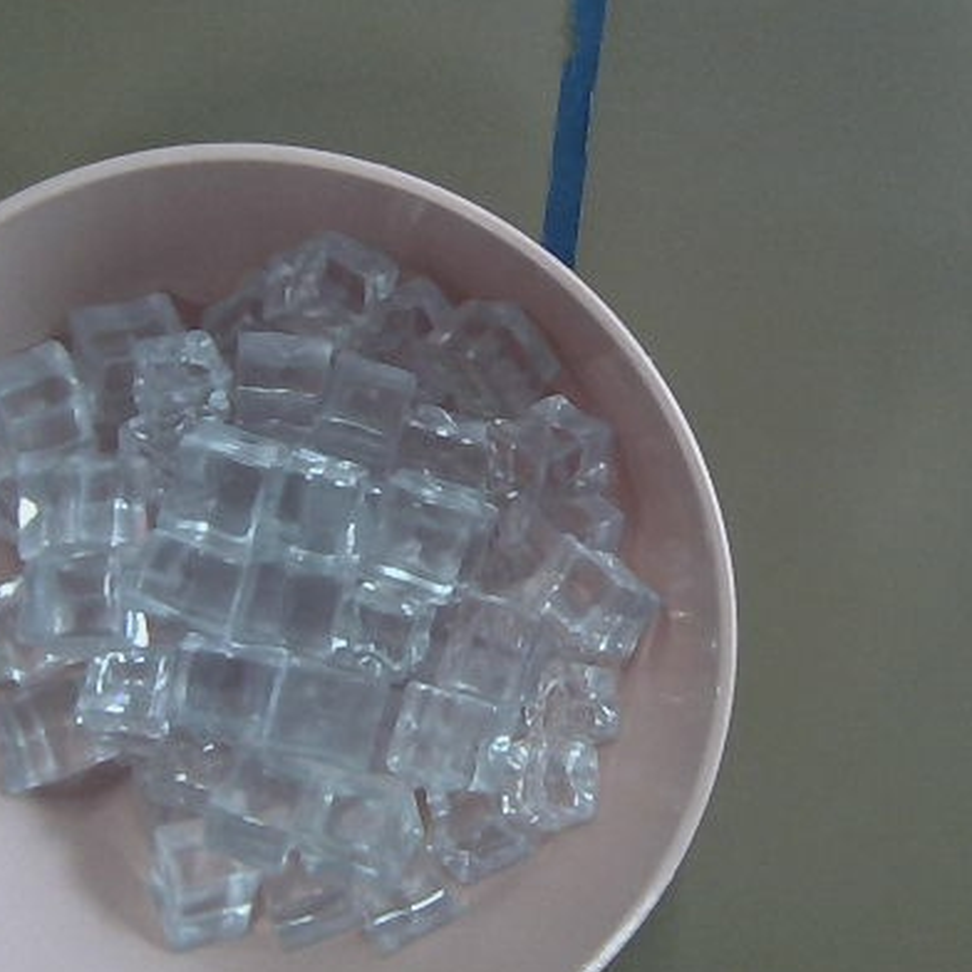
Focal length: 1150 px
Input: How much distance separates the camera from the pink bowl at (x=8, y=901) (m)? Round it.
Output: 0.27 m
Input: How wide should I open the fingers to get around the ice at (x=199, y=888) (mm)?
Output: 26 mm
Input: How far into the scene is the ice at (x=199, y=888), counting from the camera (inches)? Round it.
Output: 11 in
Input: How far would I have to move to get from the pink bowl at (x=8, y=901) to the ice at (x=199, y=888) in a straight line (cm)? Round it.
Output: 4 cm
